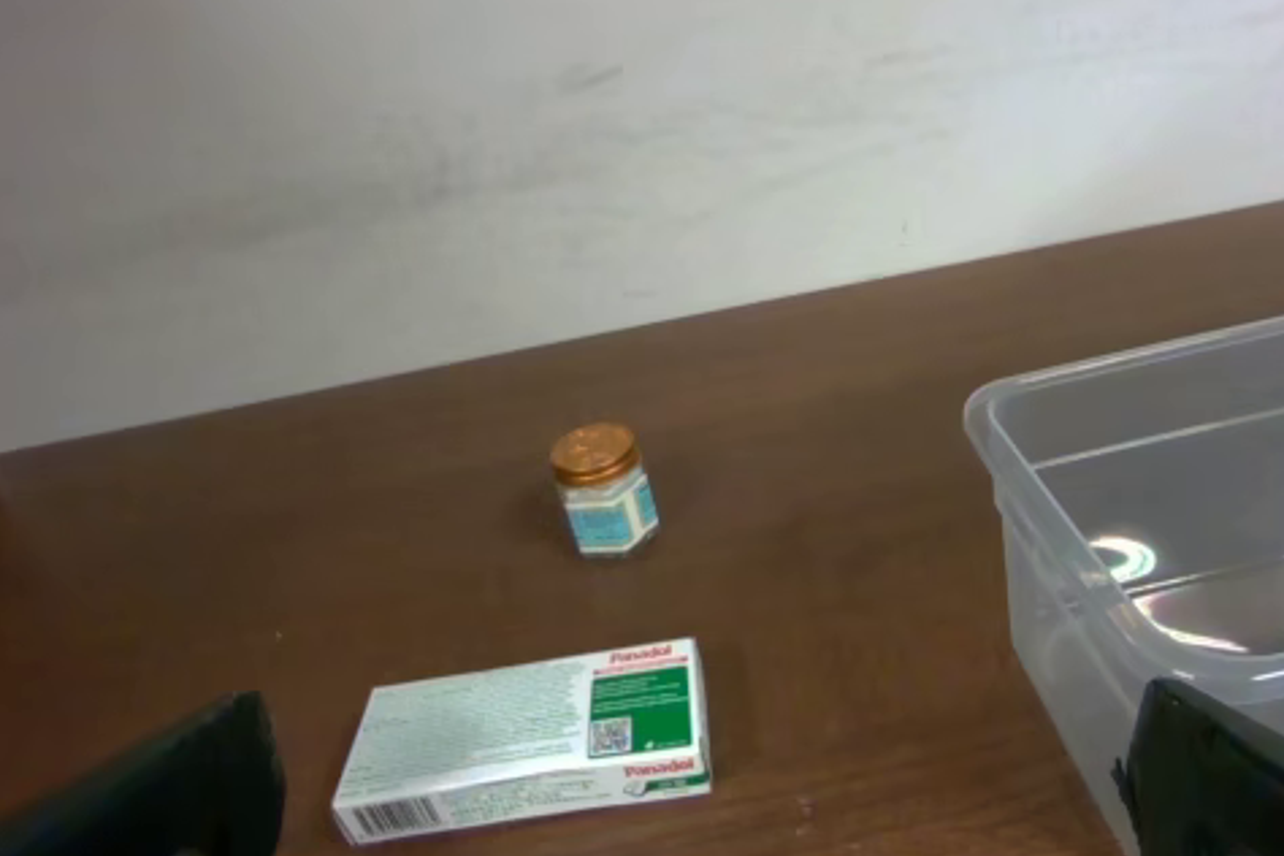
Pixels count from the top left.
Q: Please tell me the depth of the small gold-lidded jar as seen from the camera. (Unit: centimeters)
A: Roughly 39.2 centimetres
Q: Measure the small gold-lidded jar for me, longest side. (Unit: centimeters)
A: Roughly 6.1 centimetres
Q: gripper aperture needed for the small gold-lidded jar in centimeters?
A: Roughly 3.7 centimetres
